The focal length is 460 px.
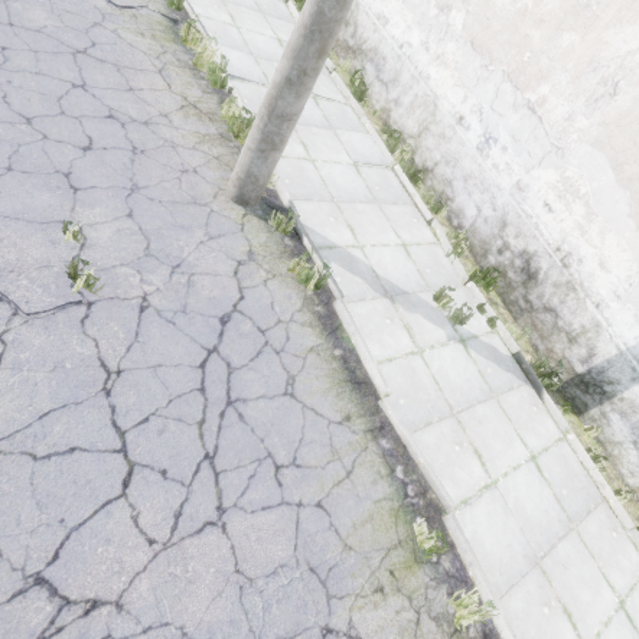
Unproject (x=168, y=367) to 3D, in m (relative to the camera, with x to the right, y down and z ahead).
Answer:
(-1.51, 0.47, 4.95)

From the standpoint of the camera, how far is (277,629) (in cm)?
408

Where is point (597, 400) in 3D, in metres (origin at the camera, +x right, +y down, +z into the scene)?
(4.61, 1.32, 7.22)

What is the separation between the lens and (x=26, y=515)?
3.84 m

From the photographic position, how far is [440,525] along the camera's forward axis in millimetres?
5271

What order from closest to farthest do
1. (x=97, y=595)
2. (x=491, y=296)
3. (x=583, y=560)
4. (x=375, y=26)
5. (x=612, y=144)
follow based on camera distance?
(x=97, y=595), (x=583, y=560), (x=612, y=144), (x=491, y=296), (x=375, y=26)

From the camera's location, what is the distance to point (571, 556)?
583 cm

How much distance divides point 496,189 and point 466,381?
3.79 meters

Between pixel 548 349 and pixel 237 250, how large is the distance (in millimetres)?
5552

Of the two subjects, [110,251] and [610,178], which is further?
[610,178]

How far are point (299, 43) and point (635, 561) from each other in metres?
8.08

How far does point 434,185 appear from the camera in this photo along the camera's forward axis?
934 cm

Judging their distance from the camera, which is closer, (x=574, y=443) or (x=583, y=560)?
(x=583, y=560)

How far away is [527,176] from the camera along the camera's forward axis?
7.66 metres

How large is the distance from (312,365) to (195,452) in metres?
1.72

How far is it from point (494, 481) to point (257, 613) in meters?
3.40

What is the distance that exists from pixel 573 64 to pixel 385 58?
14.6 ft

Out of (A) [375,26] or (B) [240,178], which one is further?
(A) [375,26]

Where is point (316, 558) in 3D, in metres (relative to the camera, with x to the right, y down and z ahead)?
(0.01, 2.26, 4.52)

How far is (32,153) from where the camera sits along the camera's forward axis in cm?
570

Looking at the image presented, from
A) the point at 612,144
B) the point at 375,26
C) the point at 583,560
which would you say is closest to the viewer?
the point at 583,560

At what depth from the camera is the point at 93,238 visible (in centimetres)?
541

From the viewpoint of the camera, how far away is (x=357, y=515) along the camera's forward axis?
4.92 meters
